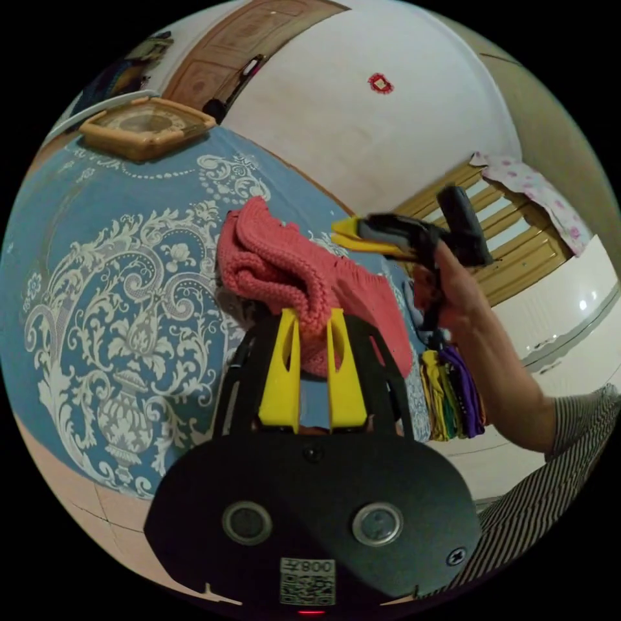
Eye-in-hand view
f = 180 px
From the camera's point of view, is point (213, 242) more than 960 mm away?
no
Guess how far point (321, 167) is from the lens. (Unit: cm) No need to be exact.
240 cm
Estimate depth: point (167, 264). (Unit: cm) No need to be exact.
30 cm
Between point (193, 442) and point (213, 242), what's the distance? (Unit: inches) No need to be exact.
17 in
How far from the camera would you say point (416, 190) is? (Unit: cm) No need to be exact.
264 cm
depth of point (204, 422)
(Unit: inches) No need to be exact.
10 in
